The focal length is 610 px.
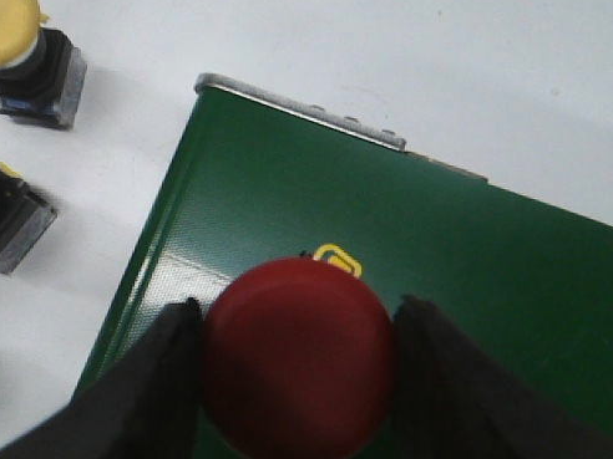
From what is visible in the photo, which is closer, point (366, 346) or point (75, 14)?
point (366, 346)

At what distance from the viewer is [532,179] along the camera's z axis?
0.296m

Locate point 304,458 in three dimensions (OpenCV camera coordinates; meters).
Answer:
(0.000, 0.042, 0.116)

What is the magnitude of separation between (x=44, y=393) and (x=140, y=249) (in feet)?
0.317

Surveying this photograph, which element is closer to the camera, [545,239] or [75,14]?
[545,239]

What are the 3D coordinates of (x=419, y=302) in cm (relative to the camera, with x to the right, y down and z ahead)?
(2.1, 1.4, 11.8)

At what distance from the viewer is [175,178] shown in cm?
21.5

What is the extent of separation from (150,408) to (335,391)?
0.040 metres

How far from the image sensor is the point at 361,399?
0.116m

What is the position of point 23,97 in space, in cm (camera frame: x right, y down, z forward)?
(-11.6, -5.4, 24.8)

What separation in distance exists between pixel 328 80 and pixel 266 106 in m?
0.086

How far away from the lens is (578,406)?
21.3 centimetres

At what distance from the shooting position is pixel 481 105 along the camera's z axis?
11.83 inches

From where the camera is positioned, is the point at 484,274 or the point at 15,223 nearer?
the point at 484,274

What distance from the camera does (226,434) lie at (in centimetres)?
11.7

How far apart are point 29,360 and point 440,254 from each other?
17.8cm

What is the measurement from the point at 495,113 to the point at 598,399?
0.472ft

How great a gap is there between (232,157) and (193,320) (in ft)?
0.351

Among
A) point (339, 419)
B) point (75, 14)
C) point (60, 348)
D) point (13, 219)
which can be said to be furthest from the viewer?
point (75, 14)

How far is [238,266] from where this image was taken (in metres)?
0.211

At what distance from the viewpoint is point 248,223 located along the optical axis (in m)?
0.213

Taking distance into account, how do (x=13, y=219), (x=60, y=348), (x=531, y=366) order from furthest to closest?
(x=60, y=348) > (x=13, y=219) > (x=531, y=366)

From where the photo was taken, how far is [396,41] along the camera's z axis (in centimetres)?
30.3
